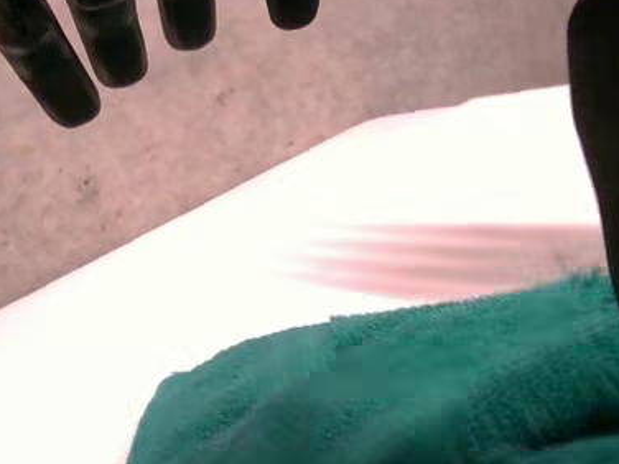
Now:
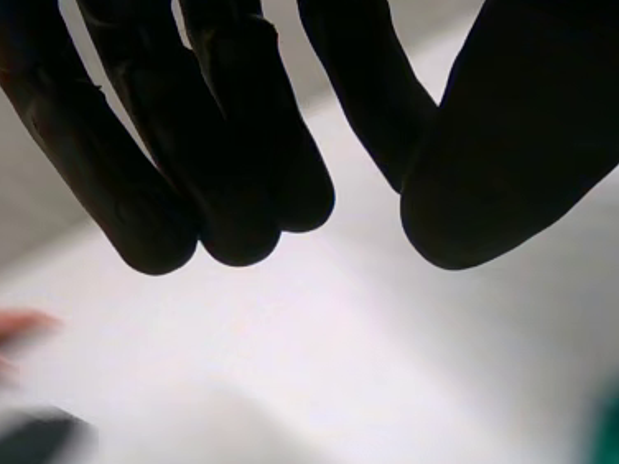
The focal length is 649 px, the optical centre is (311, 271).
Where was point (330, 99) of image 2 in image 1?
[189, 208]
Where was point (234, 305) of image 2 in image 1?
[12, 432]
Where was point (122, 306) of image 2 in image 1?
out of view
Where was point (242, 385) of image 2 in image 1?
out of view
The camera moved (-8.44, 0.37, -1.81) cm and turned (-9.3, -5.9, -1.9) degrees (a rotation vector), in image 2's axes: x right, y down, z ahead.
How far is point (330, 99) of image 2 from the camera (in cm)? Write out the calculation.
Match in image 1: (189, 208)
Lens distortion: small
Without the rotation = (189, 208) rotated by (9.3, 5.9, 1.9) degrees = (259, 98)
Parallax in x = 259 - 330 = -71 px
Pixels from centre = 259 - 311 = -52 px
Depth = (focal length * move right - pixels from centre * move ahead) / parallax = (649 * (-8.44) - (-52) * (-1.81)) / (-71) = (-5477.56 - 94.12) / (-71) = -5571.68 / (-71) = 78.5 cm
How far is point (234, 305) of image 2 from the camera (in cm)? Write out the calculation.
Match in image 1: (12, 432)
Lens distortion: small
Without the rotation = (12, 432) rotated by (9.3, 5.9, 1.9) degrees = (93, 311)
Parallax in x = 93 - 234 = -141 px
Pixels from centre = 93 - 311 = -218 px
Depth = (focal length * move right - pixels from centre * move ahead) / parallax = (649 * (-8.44) - (-218) * (-1.81)) / (-141) = (-5477.56 - 394.58) / (-141) = -5872.14 / (-141) = 41.6 cm
